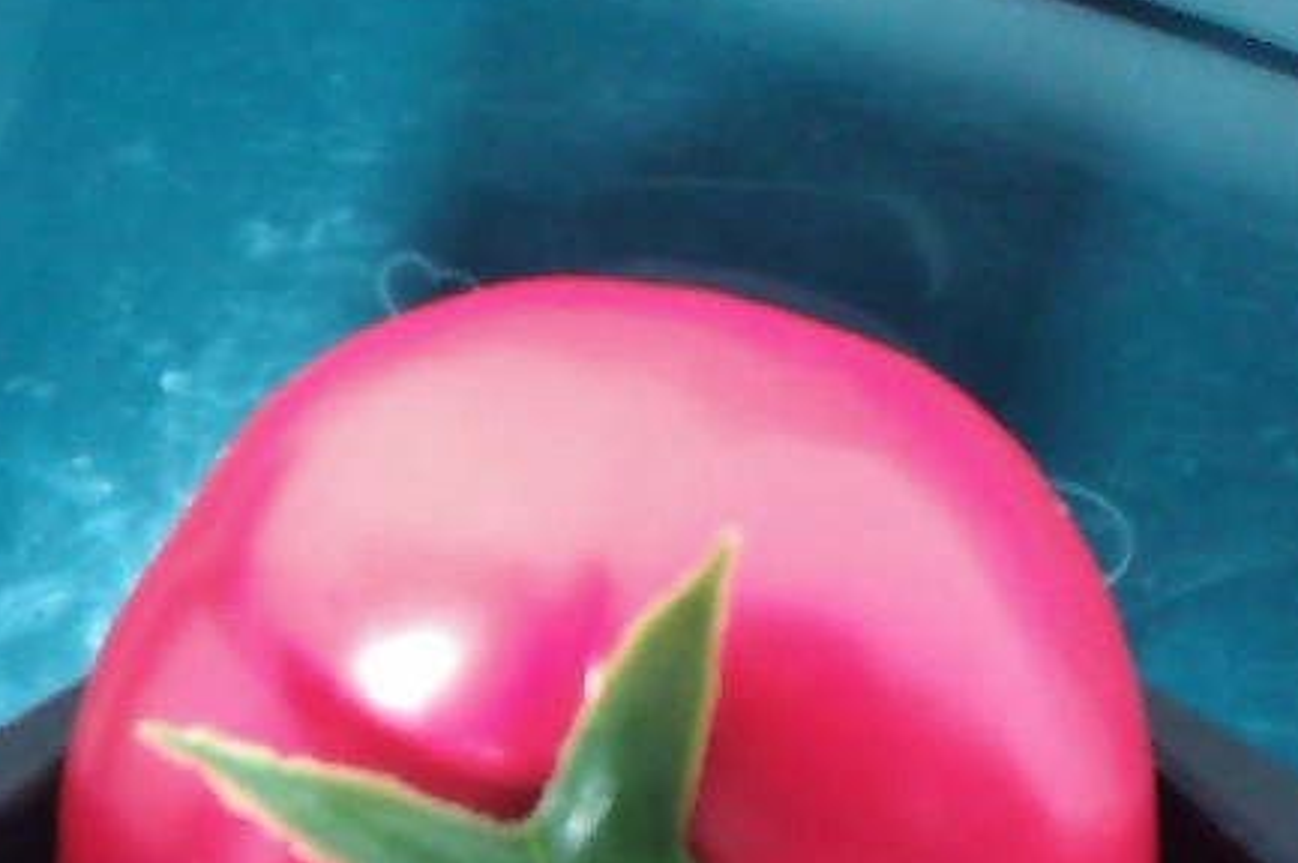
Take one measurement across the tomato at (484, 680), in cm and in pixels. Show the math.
Physical size: about 7.4 cm
Edges: (91, 680), (1134, 680)
Size in the image = 1134 - 91 = 1043 px
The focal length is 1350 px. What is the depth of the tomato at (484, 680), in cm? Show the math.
Depth = focal length * physical size / size in the image = 1350 * 7.4 / 1043 = 9.6 cm
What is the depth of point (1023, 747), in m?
0.087
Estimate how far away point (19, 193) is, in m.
0.146
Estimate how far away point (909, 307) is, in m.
0.136
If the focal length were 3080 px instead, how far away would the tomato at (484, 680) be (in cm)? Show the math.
Depth = focal length * physical size / size in the image = 3080 * 7.4 / 1043 = 21.9 cm
